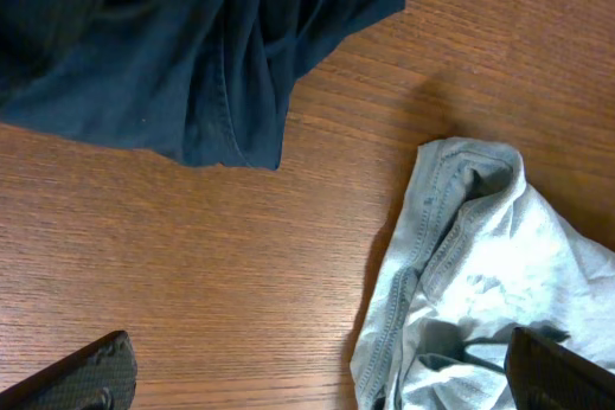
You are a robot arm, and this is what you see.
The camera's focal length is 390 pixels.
how far ahead along the gripper direction is the cloth seen at (492, 268)
Options: 26.3 cm | 15.1 cm | 46.0 cm | 8.6 cm
8.6 cm
Checking alignment with the cloth seen at (492, 268): does the arm go left or right?
Options: right | left
right
